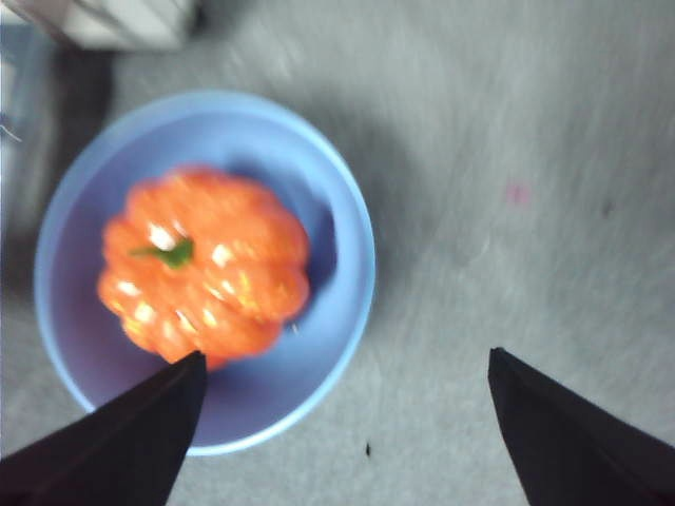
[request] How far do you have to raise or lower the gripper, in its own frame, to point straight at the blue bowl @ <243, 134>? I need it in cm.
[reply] 4.5 cm up
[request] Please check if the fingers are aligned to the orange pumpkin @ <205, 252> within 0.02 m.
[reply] no
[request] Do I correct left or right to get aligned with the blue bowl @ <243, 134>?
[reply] left
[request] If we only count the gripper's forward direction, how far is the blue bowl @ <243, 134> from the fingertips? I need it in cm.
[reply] 10.9 cm
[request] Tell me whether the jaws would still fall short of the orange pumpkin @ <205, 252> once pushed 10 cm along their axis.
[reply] no
